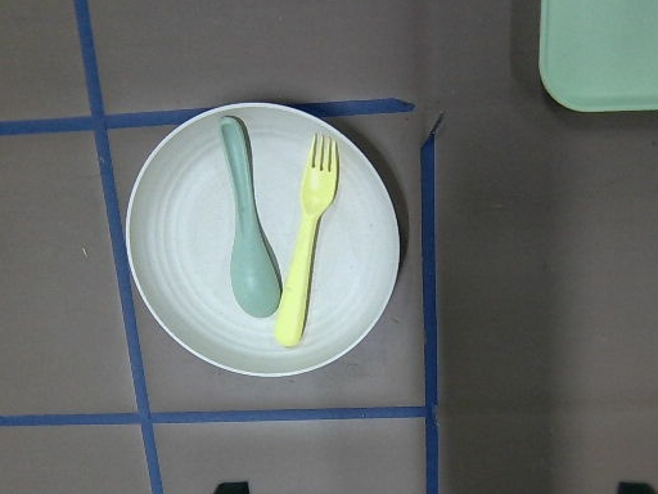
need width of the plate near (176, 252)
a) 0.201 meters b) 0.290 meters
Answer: a) 0.201 meters
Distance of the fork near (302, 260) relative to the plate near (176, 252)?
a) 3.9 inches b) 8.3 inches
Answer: a) 3.9 inches
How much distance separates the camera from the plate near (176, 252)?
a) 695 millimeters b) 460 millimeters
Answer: b) 460 millimeters
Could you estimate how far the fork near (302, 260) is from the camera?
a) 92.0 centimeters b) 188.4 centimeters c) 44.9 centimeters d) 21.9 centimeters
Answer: c) 44.9 centimeters
